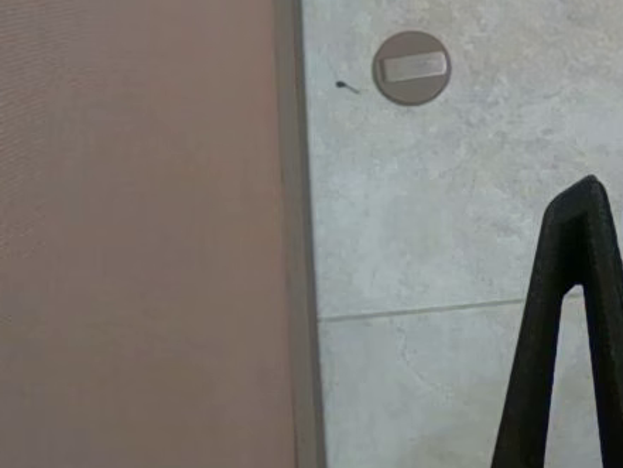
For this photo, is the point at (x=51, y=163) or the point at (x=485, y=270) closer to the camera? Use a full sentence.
Of the point at (x=51, y=163) and the point at (x=485, y=270), the lower depth value goes to the point at (x=51, y=163).
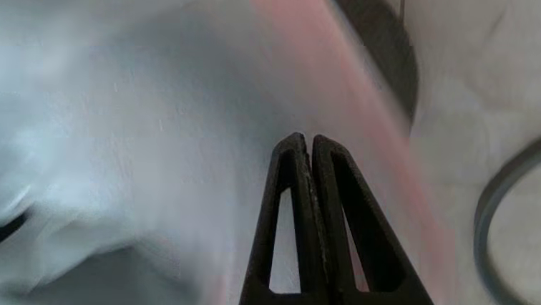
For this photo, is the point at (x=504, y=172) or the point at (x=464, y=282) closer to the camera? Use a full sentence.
Of the point at (x=504, y=172) and the point at (x=464, y=282), the lower depth value goes to the point at (x=504, y=172).
